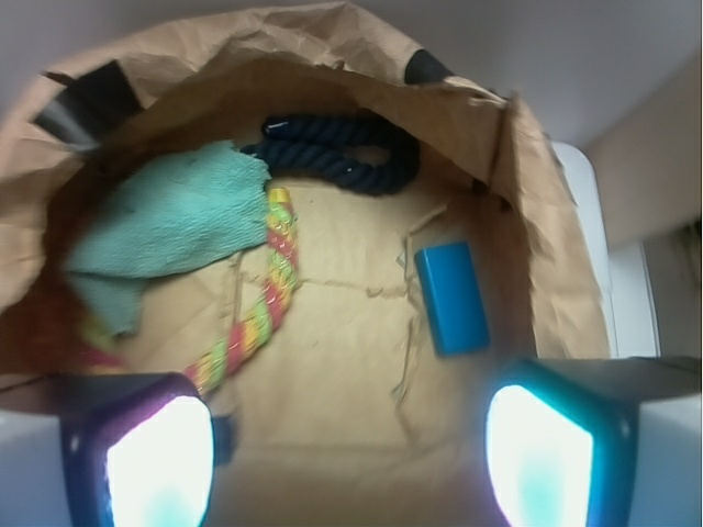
Seen from the camera, the spot at 522,60 lies at a depth of eighteen centimetres.
The distance from the camera to the spot at 313,466 is twenty centimetres.
As far as I can tell, the spot at 155,48 is fifteen centimetres from the camera.
In this image, the depth of the spot at 339,484 is roughly twenty centimetres.
The estimated depth of the spot at 165,208 from the camera is nineteen centimetres.
The distance between the camera and the spot at 678,179 comes out to eighteen centimetres.
The actual distance between the spot at 266,155 and the spot at 678,179 is close to twenty-three centimetres.
The real-world distance between the spot at 165,208 and the spot at 522,60 is approximately twenty-one centimetres.
